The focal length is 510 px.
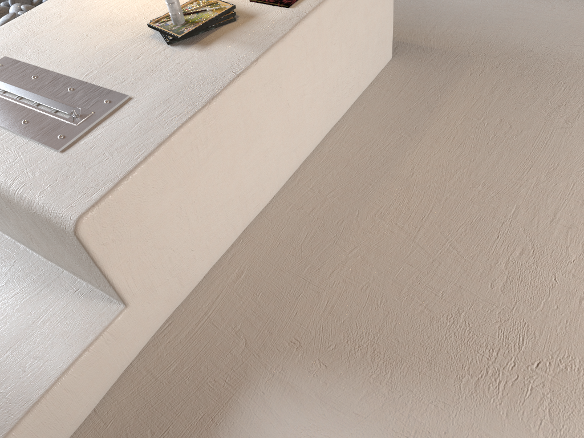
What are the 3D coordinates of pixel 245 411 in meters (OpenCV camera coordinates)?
(-0.14, 0.57, 1.50)

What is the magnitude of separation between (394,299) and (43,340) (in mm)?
1104

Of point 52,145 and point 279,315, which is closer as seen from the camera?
point 52,145

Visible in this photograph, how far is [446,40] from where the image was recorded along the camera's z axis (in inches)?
106

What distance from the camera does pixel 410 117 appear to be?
2306mm

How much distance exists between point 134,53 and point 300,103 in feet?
2.13

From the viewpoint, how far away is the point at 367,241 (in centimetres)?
186

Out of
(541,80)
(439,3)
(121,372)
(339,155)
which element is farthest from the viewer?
(439,3)

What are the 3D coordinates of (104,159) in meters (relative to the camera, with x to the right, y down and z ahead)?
(-0.54, -0.17, 1.46)

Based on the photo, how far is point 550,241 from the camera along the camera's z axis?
1.75m

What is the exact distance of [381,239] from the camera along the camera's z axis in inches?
73.2

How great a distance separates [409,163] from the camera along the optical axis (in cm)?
210

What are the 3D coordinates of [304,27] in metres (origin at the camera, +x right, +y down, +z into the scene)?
(0.05, -0.70, 1.86)

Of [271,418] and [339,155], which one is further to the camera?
[339,155]

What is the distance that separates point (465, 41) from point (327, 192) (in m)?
1.27

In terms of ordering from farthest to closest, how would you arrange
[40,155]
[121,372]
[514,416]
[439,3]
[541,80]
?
[439,3], [541,80], [121,372], [40,155], [514,416]

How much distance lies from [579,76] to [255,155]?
1588mm

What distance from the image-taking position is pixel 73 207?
1339 mm

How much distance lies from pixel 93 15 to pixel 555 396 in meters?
2.20

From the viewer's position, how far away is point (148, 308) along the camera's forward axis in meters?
1.65

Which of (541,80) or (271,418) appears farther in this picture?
(541,80)

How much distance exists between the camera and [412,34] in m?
2.78

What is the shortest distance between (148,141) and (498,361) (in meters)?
1.22
